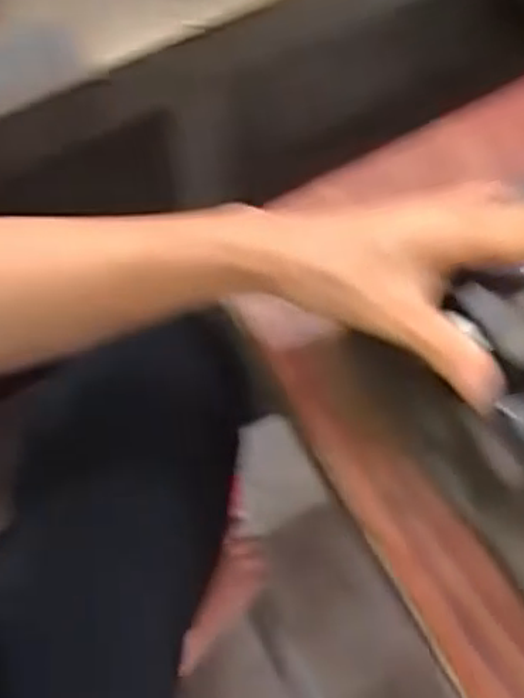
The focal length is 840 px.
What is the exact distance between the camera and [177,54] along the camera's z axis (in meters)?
0.538

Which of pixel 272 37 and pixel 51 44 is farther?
pixel 272 37

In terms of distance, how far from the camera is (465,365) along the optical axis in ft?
1.213

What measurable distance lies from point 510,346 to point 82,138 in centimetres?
33.3

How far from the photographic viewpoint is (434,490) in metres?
0.455

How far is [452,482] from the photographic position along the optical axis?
0.446 meters

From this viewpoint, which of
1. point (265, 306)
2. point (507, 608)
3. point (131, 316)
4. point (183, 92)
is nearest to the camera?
point (131, 316)

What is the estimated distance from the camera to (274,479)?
3.786 ft

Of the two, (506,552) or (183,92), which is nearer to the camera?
(506,552)

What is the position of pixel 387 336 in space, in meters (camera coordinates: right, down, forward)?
(0.057, -0.006, 0.385)

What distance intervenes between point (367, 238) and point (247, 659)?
775mm

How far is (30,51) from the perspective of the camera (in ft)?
1.678

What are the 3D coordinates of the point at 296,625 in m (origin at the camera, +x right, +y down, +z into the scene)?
(0.044, 0.352, 1.083)

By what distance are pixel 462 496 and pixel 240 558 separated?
0.521 metres

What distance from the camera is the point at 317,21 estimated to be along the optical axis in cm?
60.2

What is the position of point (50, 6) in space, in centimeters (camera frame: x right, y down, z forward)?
(-13.3, -21.5, 52.2)

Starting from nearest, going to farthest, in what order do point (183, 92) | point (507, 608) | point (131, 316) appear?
point (131, 316)
point (507, 608)
point (183, 92)

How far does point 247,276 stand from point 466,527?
18.2 cm

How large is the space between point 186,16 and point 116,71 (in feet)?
0.189

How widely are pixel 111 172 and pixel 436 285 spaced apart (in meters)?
0.324

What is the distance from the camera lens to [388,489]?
47.4 centimetres

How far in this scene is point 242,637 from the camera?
1033 mm

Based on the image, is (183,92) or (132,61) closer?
(132,61)
